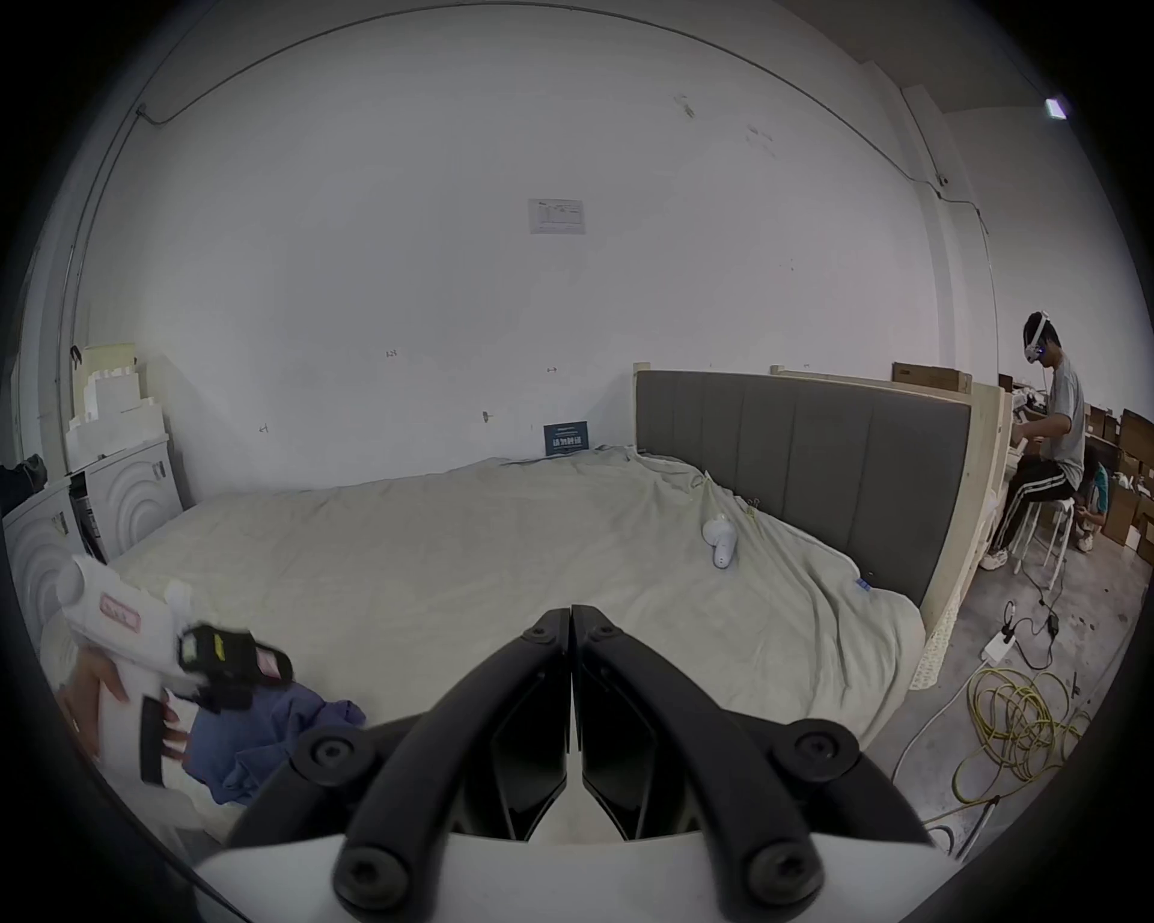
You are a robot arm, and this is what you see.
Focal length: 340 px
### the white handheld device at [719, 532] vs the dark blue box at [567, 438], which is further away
the dark blue box

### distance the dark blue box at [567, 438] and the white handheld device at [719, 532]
around 86.3 cm

